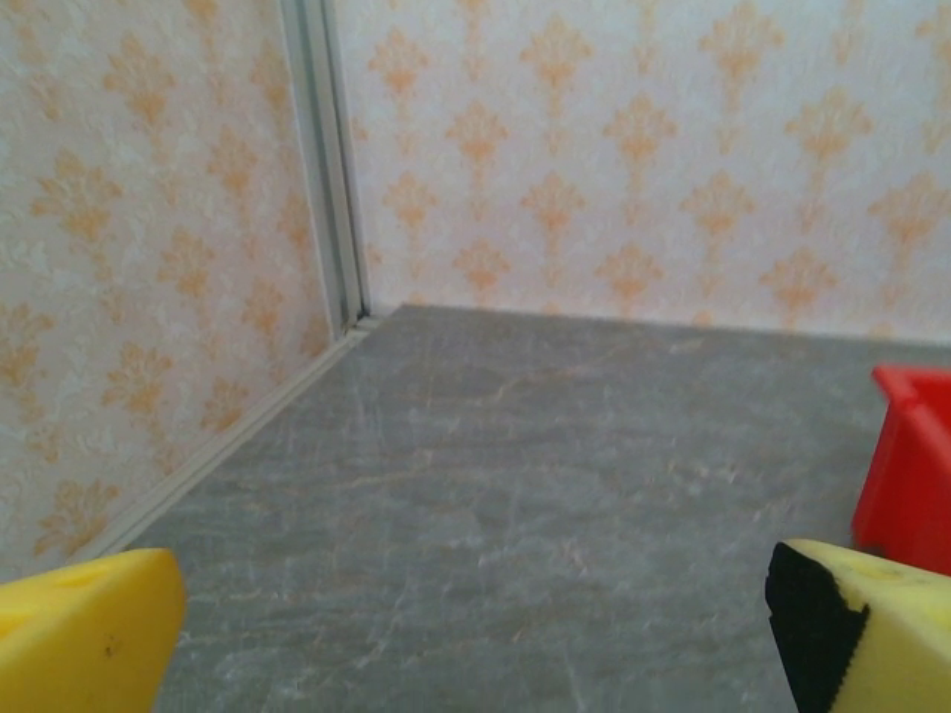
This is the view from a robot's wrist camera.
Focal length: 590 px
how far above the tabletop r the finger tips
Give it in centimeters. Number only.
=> 14
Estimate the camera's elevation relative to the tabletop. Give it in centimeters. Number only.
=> 21
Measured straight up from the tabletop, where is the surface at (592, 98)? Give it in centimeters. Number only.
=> 19
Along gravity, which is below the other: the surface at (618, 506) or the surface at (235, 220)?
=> surface at (618, 506)
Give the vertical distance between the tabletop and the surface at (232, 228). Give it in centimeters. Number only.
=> 11
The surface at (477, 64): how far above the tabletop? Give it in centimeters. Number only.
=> 22
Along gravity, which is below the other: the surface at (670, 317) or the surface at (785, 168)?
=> surface at (670, 317)
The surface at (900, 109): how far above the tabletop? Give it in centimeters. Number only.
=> 17
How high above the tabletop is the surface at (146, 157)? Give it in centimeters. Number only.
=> 17
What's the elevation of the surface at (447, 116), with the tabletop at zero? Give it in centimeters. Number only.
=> 18
